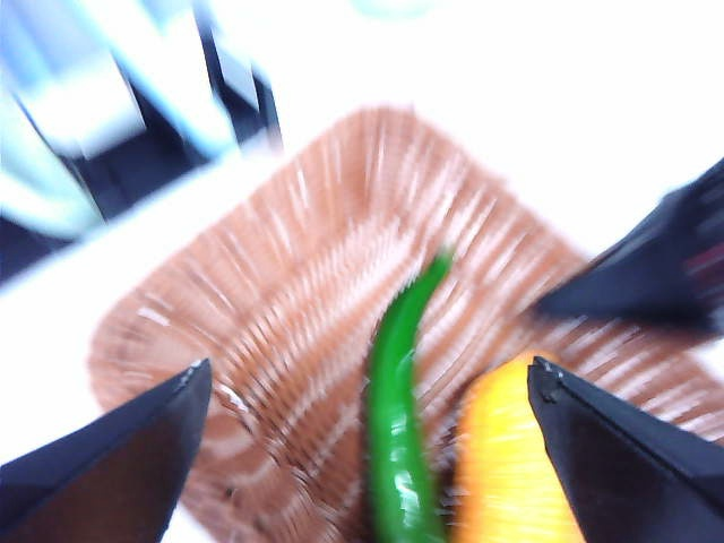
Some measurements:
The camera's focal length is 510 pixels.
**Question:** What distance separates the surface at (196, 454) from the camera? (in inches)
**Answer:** 3.3 in

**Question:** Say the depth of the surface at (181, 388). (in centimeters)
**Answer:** 10.2 cm

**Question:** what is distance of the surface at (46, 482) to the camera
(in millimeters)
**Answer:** 66 mm

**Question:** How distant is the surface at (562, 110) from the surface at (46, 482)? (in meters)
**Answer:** 0.500 m

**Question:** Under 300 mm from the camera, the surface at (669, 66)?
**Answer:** nope

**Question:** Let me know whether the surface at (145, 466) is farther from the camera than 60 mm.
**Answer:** yep

